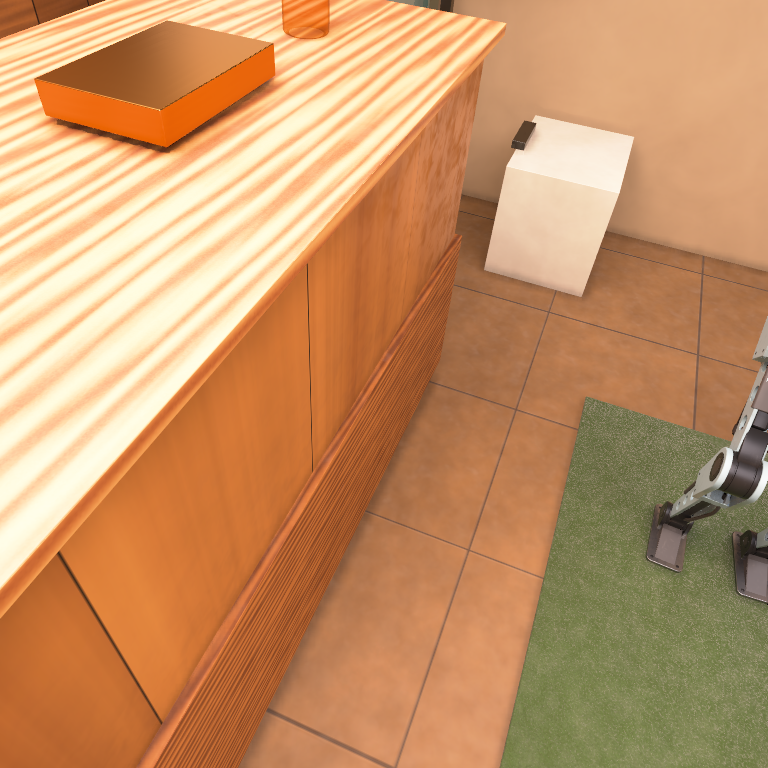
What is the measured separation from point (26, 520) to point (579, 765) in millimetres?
1292

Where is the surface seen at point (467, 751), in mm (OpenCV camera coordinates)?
(176, 777, 1325)

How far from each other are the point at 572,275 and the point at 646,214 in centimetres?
59.3

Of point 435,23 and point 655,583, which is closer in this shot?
point 435,23

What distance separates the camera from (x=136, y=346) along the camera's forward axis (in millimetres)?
581

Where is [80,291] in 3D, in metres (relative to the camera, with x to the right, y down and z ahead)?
(-0.305, -0.093, 0.631)

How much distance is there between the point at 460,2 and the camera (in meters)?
2.444

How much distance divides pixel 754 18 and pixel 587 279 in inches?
39.82

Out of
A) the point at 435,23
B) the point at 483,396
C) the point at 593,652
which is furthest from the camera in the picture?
the point at 483,396

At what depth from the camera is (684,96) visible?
2.370 m

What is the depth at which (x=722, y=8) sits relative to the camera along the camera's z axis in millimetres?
2156

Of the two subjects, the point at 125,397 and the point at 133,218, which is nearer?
the point at 125,397

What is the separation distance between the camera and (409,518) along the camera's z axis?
1714 mm

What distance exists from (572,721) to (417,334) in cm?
93.7

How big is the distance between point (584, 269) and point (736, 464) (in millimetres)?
1240

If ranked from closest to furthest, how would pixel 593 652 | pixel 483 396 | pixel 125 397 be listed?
1. pixel 125 397
2. pixel 593 652
3. pixel 483 396

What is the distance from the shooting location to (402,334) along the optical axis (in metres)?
1.408

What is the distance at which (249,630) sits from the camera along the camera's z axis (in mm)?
999

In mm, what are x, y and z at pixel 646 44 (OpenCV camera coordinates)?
(966, -1249, 2307)

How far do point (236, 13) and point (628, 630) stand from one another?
1.639 meters

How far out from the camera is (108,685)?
0.658 m

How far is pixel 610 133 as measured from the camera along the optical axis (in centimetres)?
248.8
